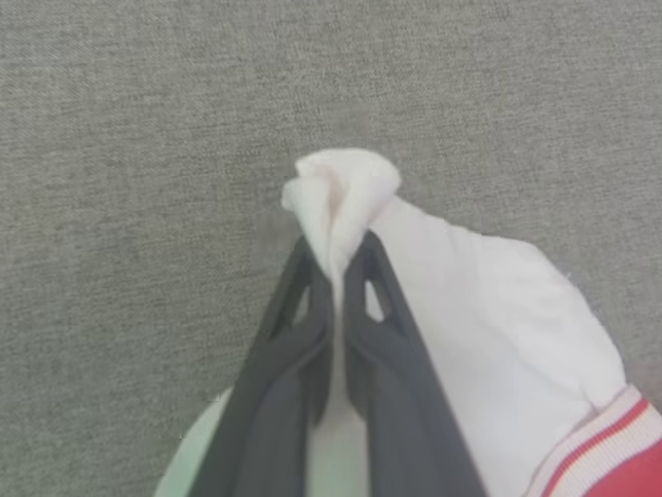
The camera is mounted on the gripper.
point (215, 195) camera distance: 16.6 cm
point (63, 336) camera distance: 15.6 cm
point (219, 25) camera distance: 17.4 cm
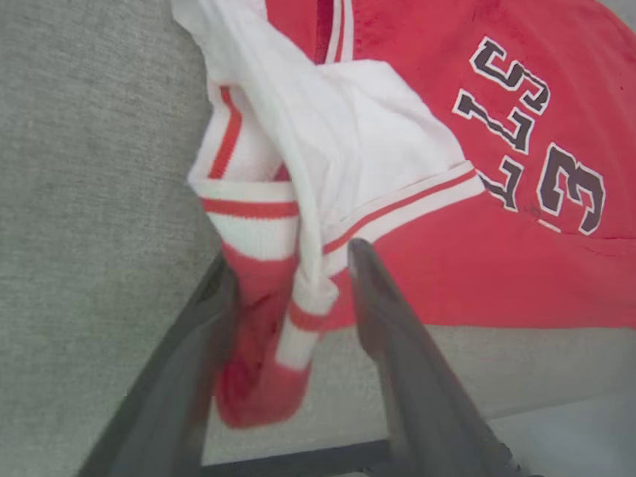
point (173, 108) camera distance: 12.4 cm
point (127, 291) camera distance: 12.1 cm
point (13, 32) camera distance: 10.1 cm
